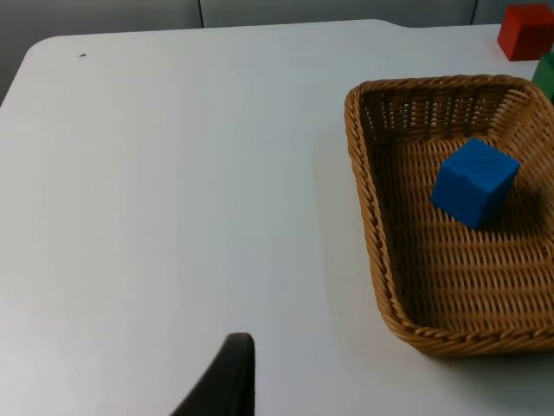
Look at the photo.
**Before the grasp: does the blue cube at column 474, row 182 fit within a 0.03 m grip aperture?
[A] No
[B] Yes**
[A] No

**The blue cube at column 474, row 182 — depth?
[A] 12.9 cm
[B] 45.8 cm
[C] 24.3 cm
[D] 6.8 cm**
[B] 45.8 cm

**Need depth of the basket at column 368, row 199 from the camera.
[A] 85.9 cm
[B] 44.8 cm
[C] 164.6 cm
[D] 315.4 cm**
[B] 44.8 cm

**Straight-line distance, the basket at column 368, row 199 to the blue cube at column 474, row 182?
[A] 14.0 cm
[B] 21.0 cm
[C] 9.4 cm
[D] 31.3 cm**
[C] 9.4 cm

